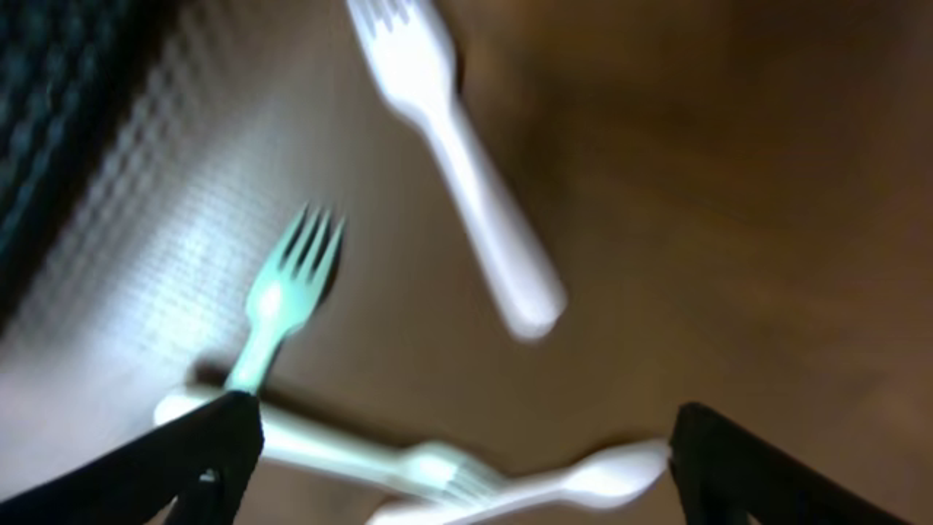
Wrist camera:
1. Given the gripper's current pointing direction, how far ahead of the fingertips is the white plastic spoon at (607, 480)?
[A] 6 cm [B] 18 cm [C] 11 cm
[C] 11 cm
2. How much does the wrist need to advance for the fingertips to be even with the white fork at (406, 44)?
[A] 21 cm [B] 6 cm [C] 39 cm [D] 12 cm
[D] 12 cm
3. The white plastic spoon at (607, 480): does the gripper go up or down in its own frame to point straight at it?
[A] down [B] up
[A] down
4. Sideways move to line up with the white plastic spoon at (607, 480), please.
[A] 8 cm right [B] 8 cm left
[A] 8 cm right
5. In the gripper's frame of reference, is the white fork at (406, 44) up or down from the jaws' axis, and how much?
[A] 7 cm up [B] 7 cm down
[A] 7 cm up
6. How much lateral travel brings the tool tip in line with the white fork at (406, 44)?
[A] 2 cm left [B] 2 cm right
[A] 2 cm left
